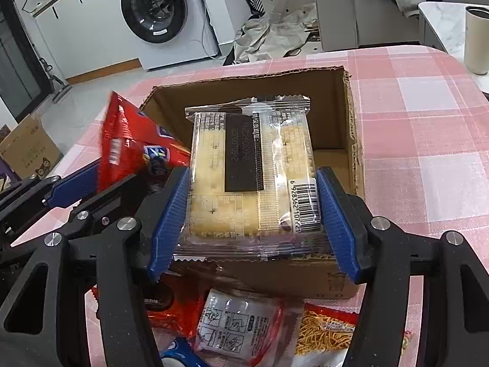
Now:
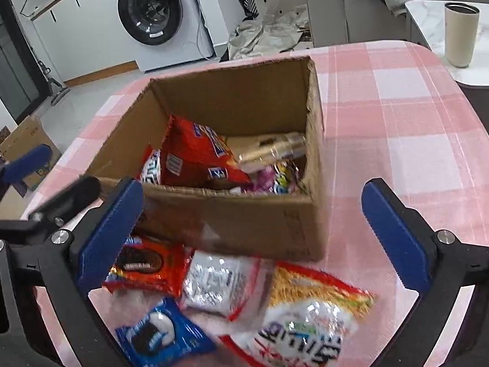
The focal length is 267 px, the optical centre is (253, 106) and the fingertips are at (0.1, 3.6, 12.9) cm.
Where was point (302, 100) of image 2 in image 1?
[334, 117]
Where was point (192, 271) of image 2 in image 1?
[207, 312]
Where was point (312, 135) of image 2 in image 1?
[357, 163]
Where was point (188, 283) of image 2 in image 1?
[203, 326]
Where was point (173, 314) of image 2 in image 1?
[186, 357]
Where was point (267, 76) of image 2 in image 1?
[291, 87]
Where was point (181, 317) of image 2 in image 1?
[196, 360]
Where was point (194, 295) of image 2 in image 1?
[210, 339]
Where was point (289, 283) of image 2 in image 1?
[321, 330]
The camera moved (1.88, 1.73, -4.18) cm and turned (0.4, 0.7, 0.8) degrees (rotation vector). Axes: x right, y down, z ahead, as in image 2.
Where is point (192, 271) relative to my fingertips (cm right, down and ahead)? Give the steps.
Match in image 1: (207, 312)
Lens distortion: too large to triangulate
Estimated depth ≈ 20.8 cm
Right of the camera ≈ -5.7 cm
Down from the camera ≈ 15.2 cm
From the fingertips = (right, down, depth) − fingertips = (-5.7, 15.2, 20.8) − (0.1, 3.6, 12.9) = (-5.8, 11.6, 7.9) cm
Between the fingers? no
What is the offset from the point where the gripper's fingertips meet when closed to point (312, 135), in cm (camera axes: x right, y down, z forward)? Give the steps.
Match in image 1: (357, 163)
Lens distortion: too large to triangulate
Estimated depth ≈ 18.6 cm
Right of the camera = (x − centre x) × depth ÷ focal length = (312 − 253) × 18.6 ÷ 267 = 4.1 cm
Down from the camera = (y − centre y) × depth ÷ focal length = (135 − 106) × 18.6 ÷ 267 = 2.0 cm
From the fingertips = (right, down, depth) − fingertips = (4.1, 2.0, 18.6) − (0.1, 3.6, 12.9) = (4.0, -1.6, 5.7) cm
Between the fingers? no
